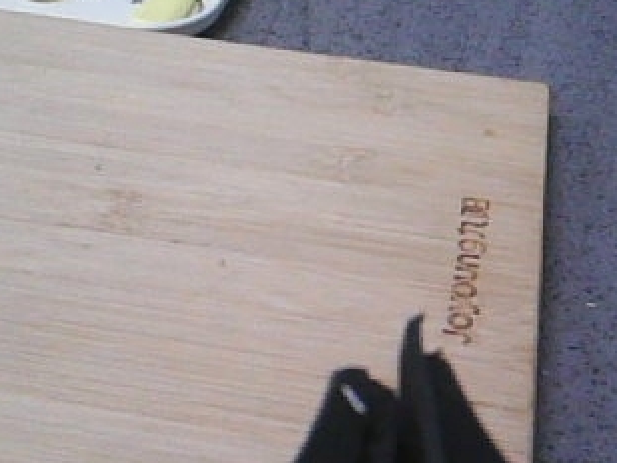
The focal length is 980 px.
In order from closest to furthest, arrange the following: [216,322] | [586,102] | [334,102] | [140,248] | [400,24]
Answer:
[216,322] < [140,248] < [334,102] < [586,102] < [400,24]

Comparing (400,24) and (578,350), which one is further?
(400,24)

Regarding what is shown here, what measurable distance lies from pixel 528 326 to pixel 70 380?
0.13m

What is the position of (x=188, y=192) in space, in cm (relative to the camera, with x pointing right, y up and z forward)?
(-4.1, 1.4, 34.4)

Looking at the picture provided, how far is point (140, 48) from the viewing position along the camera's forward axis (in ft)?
1.36

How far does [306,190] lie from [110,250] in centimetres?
7.0

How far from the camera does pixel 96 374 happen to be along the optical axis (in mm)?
283

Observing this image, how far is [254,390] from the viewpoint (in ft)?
0.91

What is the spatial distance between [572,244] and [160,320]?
151 mm

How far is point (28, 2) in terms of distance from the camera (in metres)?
0.47

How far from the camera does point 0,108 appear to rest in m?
0.38

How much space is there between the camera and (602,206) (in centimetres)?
36.9

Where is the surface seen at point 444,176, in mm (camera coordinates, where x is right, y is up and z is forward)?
(49, 20, 353)

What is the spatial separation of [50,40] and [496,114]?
18.8 cm

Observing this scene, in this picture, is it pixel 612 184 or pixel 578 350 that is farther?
pixel 612 184

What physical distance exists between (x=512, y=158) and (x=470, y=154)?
16 mm

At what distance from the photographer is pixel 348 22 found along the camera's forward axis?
473mm

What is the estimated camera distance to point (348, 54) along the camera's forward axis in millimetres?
451

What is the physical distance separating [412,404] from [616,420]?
0.695 feet

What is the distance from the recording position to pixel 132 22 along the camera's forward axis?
437 millimetres

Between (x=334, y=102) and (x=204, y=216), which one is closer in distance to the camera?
(x=204, y=216)

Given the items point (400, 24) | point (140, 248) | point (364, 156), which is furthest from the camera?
point (400, 24)

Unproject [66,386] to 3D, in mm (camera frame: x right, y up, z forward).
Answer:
(-66, -42, 279)
